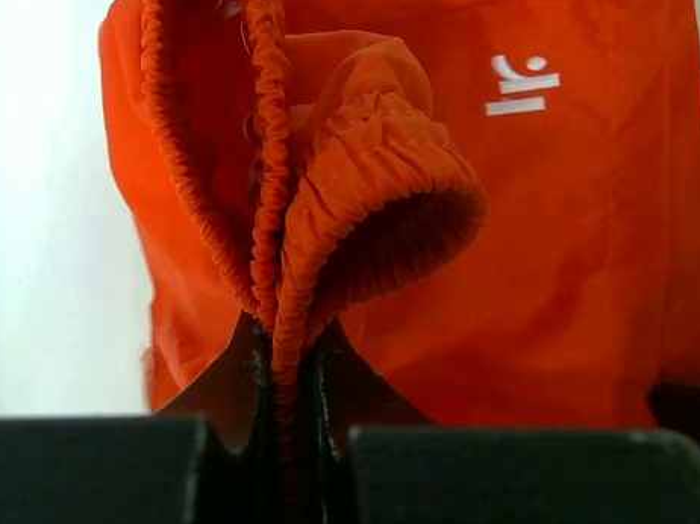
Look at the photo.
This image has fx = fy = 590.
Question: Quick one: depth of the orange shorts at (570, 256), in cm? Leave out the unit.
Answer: 27.0

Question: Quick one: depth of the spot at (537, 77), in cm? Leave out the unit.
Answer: 26.8

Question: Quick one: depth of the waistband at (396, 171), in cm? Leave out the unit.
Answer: 9.1

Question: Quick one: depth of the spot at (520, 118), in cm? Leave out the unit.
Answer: 27.3

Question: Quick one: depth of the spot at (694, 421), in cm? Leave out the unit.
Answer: 23.0

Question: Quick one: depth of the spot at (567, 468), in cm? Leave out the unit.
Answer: 3.4

